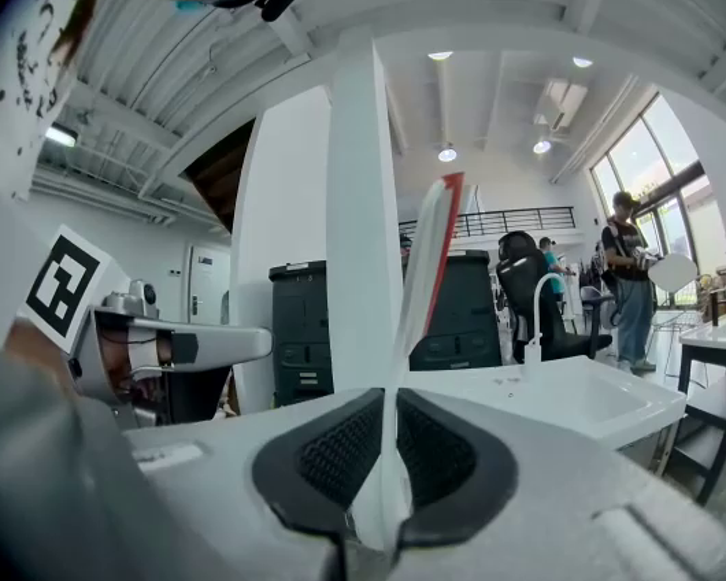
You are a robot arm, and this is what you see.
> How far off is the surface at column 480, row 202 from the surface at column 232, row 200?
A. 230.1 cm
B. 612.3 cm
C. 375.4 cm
B
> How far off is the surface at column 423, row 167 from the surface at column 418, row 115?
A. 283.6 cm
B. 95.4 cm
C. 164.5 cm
C
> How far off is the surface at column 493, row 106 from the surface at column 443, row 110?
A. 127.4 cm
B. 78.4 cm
A
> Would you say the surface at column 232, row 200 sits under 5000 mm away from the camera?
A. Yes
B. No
A
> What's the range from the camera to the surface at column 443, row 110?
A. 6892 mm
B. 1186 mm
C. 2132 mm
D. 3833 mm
D
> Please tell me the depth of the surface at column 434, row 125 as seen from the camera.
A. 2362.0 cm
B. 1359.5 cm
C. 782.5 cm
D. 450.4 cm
D
